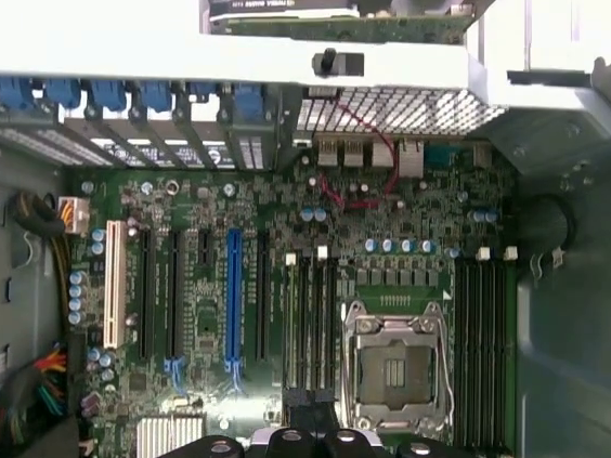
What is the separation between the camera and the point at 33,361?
246mm

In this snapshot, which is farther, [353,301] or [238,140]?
[353,301]

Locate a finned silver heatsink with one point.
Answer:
(168, 439)

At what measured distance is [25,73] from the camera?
0.152 m

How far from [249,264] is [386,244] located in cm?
9.8

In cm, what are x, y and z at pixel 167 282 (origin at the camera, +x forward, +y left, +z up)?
(29.6, 9.7, -3.7)

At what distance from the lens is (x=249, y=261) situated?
0.303 m

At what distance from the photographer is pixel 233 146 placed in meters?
0.233

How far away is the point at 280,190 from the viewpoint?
1.013 ft

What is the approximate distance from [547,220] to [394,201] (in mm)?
100

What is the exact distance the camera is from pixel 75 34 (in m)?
0.153

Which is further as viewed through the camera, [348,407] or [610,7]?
[610,7]

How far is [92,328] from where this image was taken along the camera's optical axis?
0.288 metres

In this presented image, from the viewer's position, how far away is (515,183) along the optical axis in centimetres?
32.4

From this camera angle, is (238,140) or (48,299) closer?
(238,140)

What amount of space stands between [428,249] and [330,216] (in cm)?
7.3

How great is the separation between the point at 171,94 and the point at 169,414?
8.59 inches

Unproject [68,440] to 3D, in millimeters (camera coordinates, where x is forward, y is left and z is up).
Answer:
(251, 146, -131)

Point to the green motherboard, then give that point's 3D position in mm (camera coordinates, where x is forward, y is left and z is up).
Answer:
(204, 303), at (299, 72, -53)
